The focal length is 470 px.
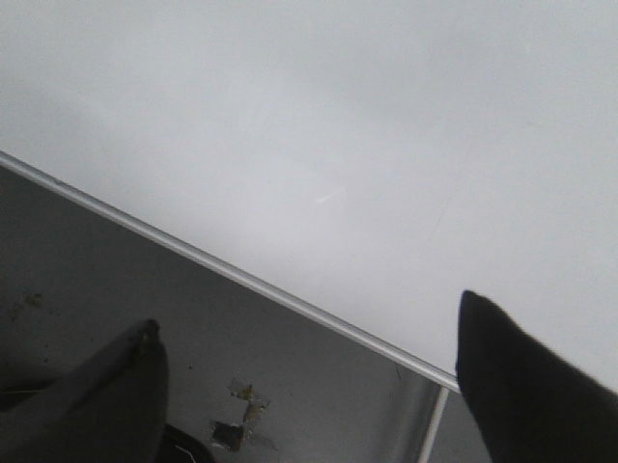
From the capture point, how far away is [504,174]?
0.34 metres

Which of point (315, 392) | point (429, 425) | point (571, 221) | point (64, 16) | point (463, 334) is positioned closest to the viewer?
point (463, 334)

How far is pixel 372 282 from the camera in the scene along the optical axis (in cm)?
43.1

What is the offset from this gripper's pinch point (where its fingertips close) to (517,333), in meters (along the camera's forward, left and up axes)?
(-0.018, -0.040, 0.009)

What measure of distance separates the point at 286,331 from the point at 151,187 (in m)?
0.75

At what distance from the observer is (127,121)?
423 mm

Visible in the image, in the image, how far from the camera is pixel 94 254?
116.6 centimetres

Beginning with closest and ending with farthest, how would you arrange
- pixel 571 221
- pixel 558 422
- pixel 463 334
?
pixel 558 422 < pixel 463 334 < pixel 571 221

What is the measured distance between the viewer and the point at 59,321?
3.619 ft

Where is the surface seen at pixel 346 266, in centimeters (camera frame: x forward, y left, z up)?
(43.3, -3.7, -4.2)

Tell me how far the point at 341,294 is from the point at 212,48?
0.797 ft

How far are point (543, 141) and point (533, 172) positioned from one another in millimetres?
23

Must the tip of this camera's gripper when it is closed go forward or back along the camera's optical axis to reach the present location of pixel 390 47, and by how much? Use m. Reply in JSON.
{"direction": "forward", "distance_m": 0.203}

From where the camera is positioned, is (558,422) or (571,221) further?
(571,221)

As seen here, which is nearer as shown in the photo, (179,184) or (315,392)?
(179,184)

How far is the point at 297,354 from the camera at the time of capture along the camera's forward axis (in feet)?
3.69

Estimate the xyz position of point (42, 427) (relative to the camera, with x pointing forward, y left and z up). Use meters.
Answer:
(0.070, 0.038, -0.030)

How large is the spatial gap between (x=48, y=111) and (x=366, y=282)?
33.4cm

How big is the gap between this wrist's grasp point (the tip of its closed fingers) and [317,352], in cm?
105.3

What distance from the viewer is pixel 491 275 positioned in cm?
38.9

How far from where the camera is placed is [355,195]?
39.0cm

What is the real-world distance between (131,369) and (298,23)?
290mm

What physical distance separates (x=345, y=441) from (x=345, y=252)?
79.1 cm

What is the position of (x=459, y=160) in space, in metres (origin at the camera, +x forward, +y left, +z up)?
(0.345, -0.111, 0.043)

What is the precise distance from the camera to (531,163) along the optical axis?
0.33 metres

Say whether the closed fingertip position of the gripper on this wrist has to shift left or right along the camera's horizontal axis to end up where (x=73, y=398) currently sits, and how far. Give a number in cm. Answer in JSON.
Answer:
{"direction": "left", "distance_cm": 4.1}

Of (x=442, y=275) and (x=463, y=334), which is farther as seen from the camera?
(x=442, y=275)
